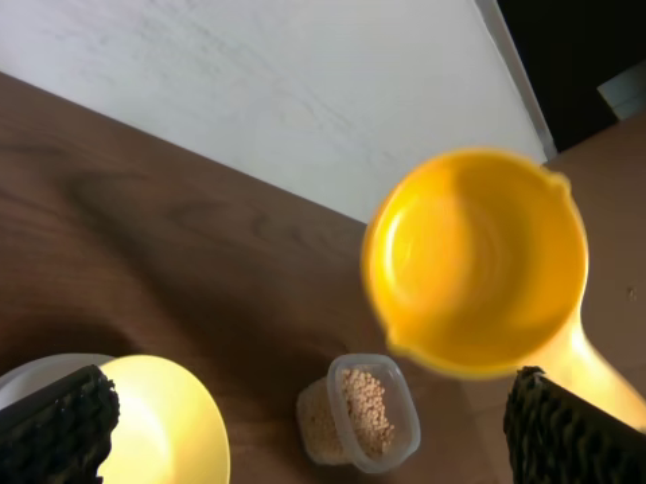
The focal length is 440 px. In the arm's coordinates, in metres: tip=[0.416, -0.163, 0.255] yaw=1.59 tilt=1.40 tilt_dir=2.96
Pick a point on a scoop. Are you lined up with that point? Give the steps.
Scoop: at (477, 249)
Where the gripper would land if lowered vertically: below the picture
Error right in the picture ≈ 0.033 m
Error up in the picture ≈ 0.050 m
Picture right, in the arm's axes = (cos(yaw), sin(yaw)) = (cos(1.59), sin(1.59)) = (-0.019, 1.000)
Picture up, in the arm's axes = (-sin(yaw), cos(yaw)) = (-1.000, -0.019)
Move = error right × picture right + error up × picture up = 0.033 × (-0.019, 1.000) + 0.050 × (-1.000, -0.019) = (-0.051, 0.032) m
Goal = tip + move = (0.416, -0.163) + (-0.051, 0.032) = (0.365, -0.131) m
Length of the move = √((-0.051)² + 0.032²) = 0.060 m
Lined up (within 0.02 m)? 0.060 ≥ 0.02, so no
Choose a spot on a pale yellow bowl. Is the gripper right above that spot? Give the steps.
Pale yellow bowl: at (171, 445)
Where the gripper would land if lowered vertically: below the picture
Error right in the picture ≈ 0.095 m
Error up in the picture ≈ 0.078 m
Picture right, in the arm's axes = (cos(yaw), sin(yaw)) = (cos(1.59), sin(1.59)) = (-0.019, 1.000)
Picture up, in the arm's axes = (-sin(yaw), cos(yaw)) = (-1.000, -0.019)
Move = error right × picture right + error up × picture up = 0.095 × (-0.019, 1.000) + 0.078 × (-1.000, -0.019) = (-0.080, 0.094) m
Goal = tip + move = (0.416, -0.163) + (-0.080, 0.094) = (0.336, -0.069) m
Length of the move = √((-0.080)² + 0.094²) = 0.123 m
Lined up (within 0.02 m)? 0.123 ≥ 0.02, so no
